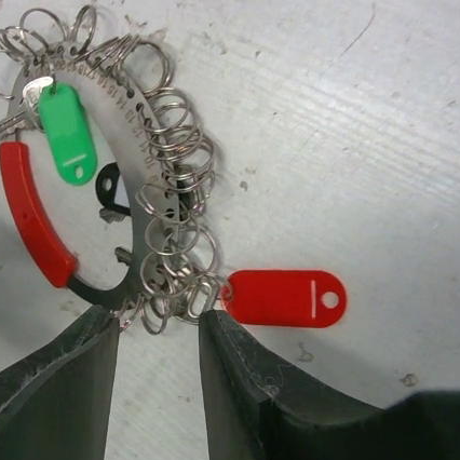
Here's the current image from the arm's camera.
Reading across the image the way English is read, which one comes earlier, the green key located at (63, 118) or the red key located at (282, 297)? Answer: The green key
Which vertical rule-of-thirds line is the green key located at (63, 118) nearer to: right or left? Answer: Left
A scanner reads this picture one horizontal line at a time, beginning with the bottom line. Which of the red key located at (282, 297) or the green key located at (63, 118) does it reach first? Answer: The red key
